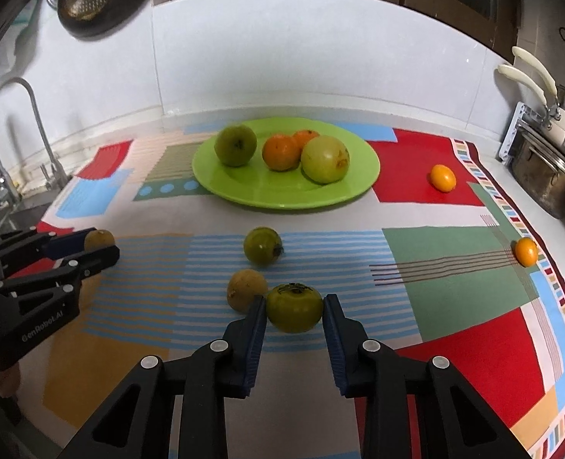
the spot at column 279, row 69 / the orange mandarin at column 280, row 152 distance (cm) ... 18
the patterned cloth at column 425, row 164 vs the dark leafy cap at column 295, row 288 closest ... dark leafy cap
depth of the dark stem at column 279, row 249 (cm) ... 16
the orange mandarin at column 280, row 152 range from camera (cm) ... 24
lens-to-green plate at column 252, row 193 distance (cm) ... 21
